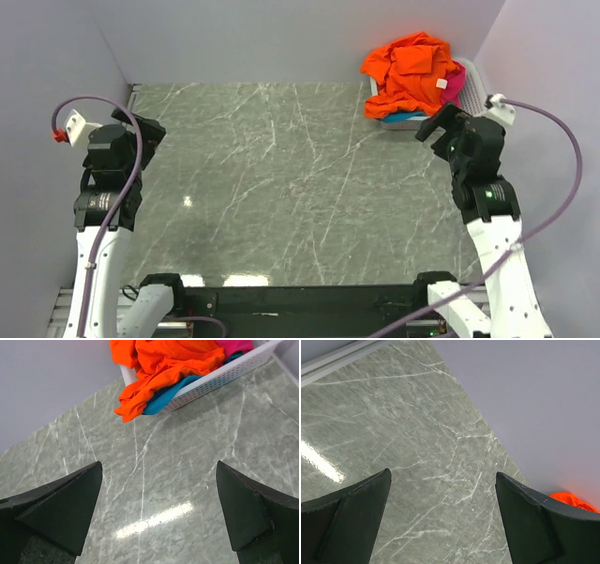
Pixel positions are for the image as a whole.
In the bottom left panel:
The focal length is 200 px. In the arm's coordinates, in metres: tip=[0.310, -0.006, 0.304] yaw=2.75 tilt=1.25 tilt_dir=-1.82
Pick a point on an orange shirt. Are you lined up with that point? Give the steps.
Orange shirt: pixel (166, 352)
Spot straight below the gripper: (221, 496)
Error right in the picture ≈ -0.073 m
Error up in the picture ≈ 0.301 m
Picture right, in the arm's axes = (cos(yaw), sin(yaw)) = (cos(2.75), sin(2.75)) = (-0.924, 0.382)
Picture up, in the arm's axes = (-sin(yaw), cos(yaw)) = (-0.382, -0.924)
Move = error right * picture right + error up * picture up = -0.073 * (-0.924, 0.382) + 0.301 * (-0.382, -0.924) = (-0.048, -0.306) m
Target = tip + move = (0.310, -0.006) + (-0.048, -0.306) = (0.262, -0.312) m
Distance to move = sqrt((-0.048)^2 + (-0.306)^2) = 0.310 m
Lined up (within 0.02 m)? 0.310 >= 0.02, so no
